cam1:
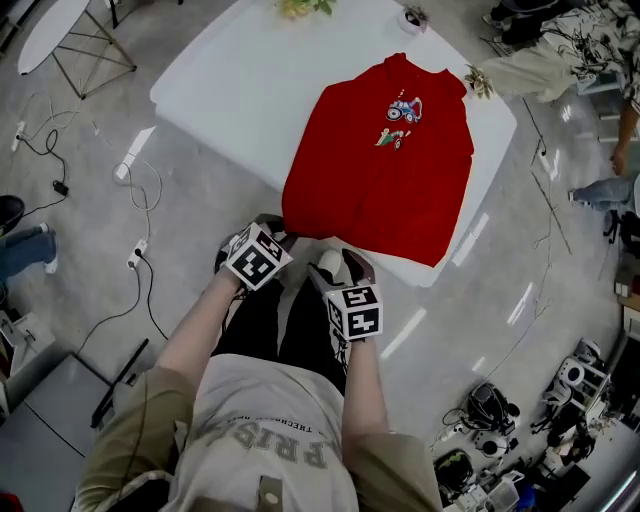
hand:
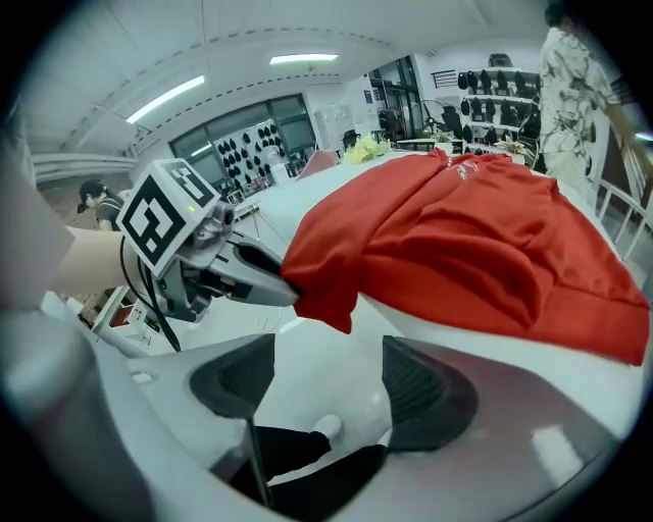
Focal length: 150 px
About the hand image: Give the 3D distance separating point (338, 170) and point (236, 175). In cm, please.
412

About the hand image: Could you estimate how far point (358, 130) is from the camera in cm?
345

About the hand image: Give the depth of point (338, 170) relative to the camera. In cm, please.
49

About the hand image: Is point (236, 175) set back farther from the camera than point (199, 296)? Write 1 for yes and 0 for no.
1

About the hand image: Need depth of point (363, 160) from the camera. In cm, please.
50

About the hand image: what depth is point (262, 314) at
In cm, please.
113

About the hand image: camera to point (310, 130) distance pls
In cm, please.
359

